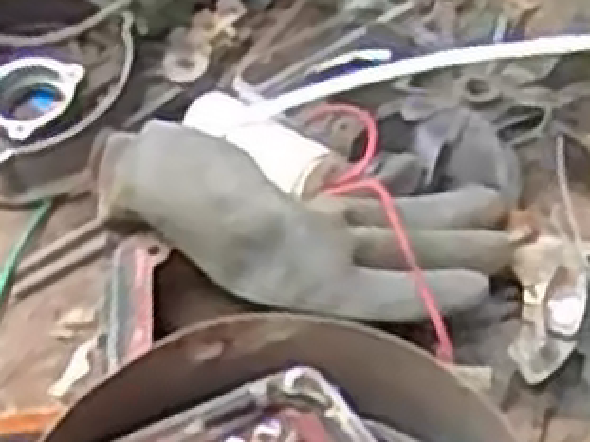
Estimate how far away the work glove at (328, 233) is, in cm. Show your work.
Edges: (95, 175), (512, 261)
Actual span ~ 18.7 cm
Span in the image = sqrt((512 - 95)**2 + (261 - 175)**2) = 426 px
Focal length ~ 1450 px
Distance = focal length * actual span / span in the image = 1450 * 18.7 / 426 = 63.7 cm
